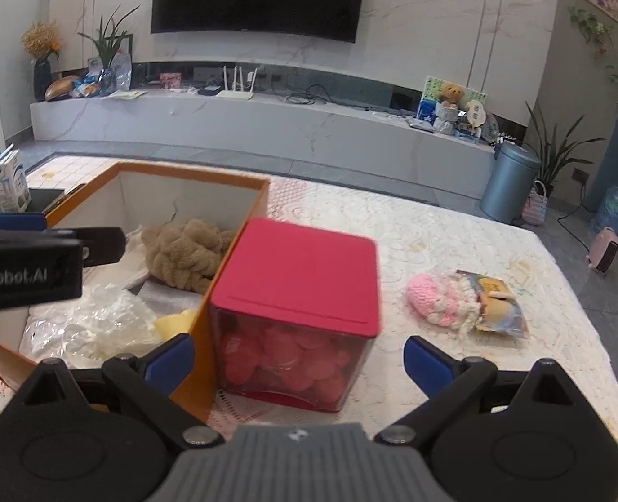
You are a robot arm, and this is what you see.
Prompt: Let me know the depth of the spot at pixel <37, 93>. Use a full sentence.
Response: In camera coordinates, the spot at pixel <37, 93> has a depth of 1.63 metres.

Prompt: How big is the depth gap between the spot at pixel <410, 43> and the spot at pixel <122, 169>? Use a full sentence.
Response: The distance from the camera to the spot at pixel <410, 43> exceeds that to the spot at pixel <122, 169> by 1.16 metres.

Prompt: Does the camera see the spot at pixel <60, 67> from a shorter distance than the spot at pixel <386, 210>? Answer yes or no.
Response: no

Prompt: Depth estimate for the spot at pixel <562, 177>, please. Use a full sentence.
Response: The spot at pixel <562, 177> lies at roughly 1.83 metres from the camera.

